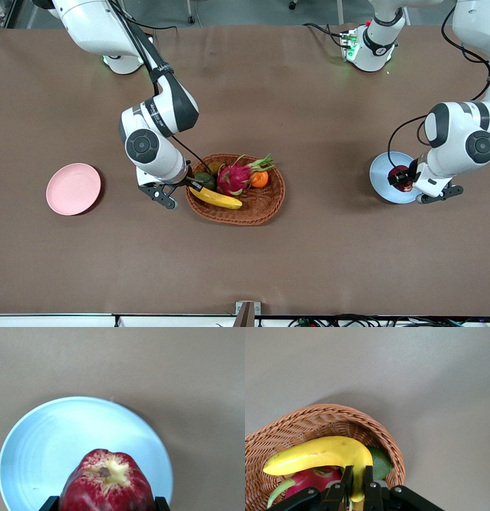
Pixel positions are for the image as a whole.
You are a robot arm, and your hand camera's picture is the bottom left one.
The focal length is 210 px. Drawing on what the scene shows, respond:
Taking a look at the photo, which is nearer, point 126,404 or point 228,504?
point 126,404

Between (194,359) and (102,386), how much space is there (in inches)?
4.09

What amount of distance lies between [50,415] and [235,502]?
0.827ft

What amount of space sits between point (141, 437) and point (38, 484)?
14.1 centimetres

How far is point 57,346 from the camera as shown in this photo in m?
0.23

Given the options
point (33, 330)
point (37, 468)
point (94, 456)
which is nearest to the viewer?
point (94, 456)

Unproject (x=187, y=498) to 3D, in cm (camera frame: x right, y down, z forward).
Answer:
(8.4, 10.2, 25.7)

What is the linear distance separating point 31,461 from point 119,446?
10.7cm

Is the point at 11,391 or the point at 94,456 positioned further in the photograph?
the point at 11,391

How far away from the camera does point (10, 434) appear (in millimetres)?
217

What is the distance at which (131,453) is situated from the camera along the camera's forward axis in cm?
23.9

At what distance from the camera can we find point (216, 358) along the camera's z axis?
0.23 m

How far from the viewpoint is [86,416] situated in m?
0.23

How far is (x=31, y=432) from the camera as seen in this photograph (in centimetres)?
23.0

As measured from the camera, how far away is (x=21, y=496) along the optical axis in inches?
9.63

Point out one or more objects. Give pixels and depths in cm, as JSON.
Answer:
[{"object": "blue plate", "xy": [49, 448], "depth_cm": 24.1}, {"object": "apple", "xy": [106, 503], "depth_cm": 9.9}]

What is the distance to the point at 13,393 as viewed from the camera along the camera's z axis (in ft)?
0.78

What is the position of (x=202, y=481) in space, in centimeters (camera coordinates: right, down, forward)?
(10.0, 7.7, 25.2)
